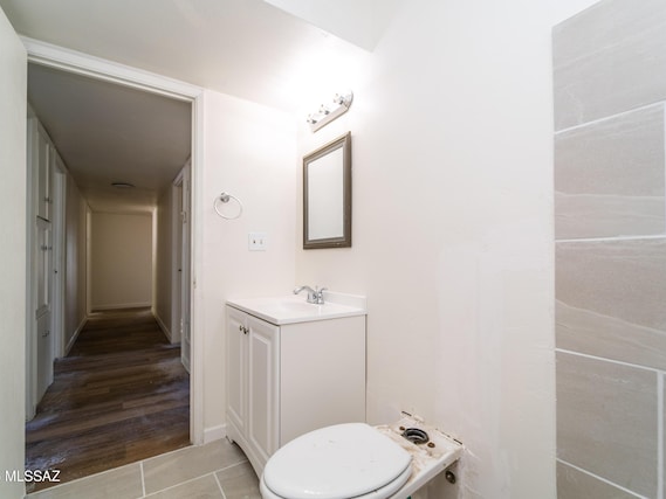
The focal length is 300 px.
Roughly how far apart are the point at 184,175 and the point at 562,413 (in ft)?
11.7

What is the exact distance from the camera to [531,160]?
0.89 meters

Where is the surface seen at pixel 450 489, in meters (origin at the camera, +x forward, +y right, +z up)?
(1.09, 0.43, -0.88)

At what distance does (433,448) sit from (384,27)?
5.92 ft

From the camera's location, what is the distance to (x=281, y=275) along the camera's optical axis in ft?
6.80

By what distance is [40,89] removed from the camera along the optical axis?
189 cm

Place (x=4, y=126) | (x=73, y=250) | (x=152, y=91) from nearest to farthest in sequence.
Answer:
1. (x=4, y=126)
2. (x=152, y=91)
3. (x=73, y=250)

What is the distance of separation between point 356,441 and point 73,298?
450 cm

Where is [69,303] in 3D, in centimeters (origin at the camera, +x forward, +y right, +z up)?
(357, -317, -65)

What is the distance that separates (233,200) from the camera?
1900mm

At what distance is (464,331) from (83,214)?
622 centimetres

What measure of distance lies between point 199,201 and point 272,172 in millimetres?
516

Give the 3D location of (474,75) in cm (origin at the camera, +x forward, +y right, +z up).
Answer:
(104, 50, 61)

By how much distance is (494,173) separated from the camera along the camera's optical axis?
980mm

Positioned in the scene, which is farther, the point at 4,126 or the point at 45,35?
the point at 45,35

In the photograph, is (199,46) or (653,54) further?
(199,46)

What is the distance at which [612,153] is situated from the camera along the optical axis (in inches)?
28.9

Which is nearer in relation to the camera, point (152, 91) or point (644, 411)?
point (644, 411)

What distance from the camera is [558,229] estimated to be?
82 cm

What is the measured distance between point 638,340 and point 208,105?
2.17 metres

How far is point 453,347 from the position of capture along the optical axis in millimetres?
1099

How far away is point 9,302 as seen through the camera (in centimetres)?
117

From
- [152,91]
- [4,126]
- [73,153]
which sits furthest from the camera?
[73,153]
